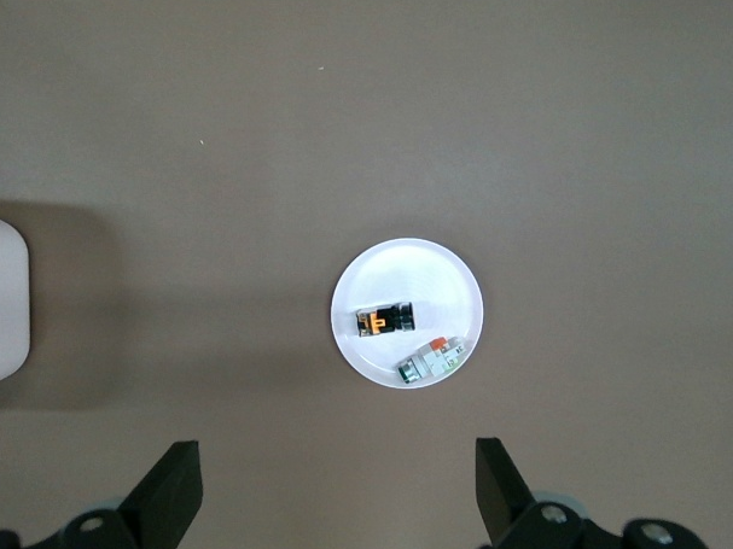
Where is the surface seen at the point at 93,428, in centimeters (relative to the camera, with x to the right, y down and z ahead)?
(-34.8, 19.7, 59.0)

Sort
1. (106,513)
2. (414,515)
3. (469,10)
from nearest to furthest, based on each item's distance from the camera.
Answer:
(106,513) < (469,10) < (414,515)

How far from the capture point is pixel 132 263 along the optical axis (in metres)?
0.574

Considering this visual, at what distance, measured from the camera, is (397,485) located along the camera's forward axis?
23.65 inches

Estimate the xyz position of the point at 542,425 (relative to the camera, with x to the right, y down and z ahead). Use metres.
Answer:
(0.227, 0.194, 0.596)

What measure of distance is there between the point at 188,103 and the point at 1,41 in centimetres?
22.7

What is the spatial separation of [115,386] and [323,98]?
442 mm

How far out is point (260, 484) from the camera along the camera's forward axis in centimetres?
59.8

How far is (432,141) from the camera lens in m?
0.565

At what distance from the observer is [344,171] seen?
1.862 feet

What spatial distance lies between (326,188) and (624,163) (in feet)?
1.205

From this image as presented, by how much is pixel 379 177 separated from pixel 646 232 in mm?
339

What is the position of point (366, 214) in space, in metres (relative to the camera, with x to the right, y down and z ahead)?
(0.000, -0.074, 0.572)

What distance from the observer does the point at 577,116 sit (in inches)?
22.23

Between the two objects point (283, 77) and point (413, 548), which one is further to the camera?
point (413, 548)

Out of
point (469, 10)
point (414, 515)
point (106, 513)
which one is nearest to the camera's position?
point (106, 513)

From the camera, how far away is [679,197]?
574mm

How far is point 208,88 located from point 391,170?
0.240 metres

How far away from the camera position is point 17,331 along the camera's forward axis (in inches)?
21.21

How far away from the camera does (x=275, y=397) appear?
59.0cm

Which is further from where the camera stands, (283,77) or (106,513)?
(283,77)

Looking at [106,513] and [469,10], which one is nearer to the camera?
[106,513]

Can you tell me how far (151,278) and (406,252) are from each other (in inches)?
12.41
